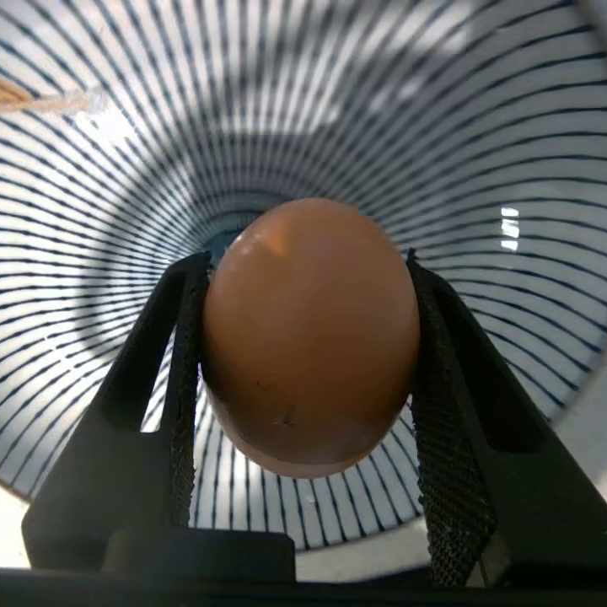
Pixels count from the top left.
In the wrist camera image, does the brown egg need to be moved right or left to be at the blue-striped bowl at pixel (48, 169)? left
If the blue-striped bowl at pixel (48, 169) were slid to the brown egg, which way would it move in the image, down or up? down
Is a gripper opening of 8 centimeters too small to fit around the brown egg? No.
